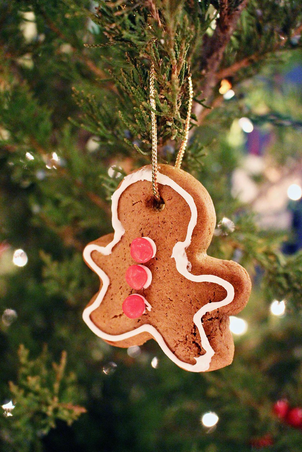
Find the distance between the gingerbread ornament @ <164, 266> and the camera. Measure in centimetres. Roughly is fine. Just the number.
20

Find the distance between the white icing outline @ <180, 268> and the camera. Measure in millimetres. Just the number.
191

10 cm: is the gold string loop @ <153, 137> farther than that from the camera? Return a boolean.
True

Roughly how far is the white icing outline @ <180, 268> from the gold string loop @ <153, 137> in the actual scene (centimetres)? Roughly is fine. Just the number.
5

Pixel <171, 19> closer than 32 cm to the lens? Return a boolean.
True

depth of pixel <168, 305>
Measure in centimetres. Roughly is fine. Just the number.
20

